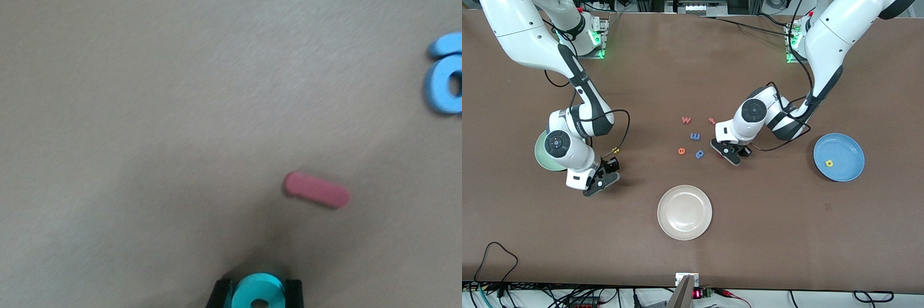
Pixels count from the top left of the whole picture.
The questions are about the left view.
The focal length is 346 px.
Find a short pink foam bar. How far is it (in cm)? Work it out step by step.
Location: (316, 190)
Endpoints: (283, 180), (349, 199)
Size in the image = sqrt((349 - 283)**2 + (199 - 180)**2) = 69 px
Real size ~ 3.0 cm
Distance = focal length * real size / size in the image = 346 * 3.0 / 69 = 15.0 cm
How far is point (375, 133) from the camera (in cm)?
15.5
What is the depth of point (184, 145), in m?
0.15
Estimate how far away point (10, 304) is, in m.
0.15
